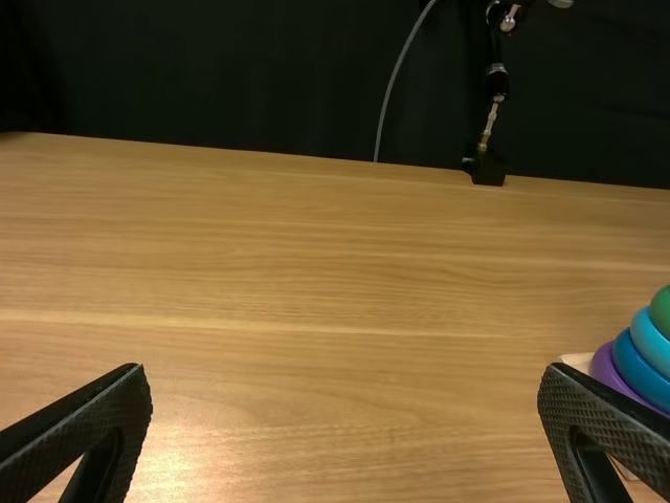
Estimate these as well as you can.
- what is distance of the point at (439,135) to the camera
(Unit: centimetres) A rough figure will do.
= 67
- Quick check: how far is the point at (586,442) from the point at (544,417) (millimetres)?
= 12
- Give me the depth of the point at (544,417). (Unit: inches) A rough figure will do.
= 3
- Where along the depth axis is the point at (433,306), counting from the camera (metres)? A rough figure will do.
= 0.35
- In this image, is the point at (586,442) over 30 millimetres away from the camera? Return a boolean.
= True
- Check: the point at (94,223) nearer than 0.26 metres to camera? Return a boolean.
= False
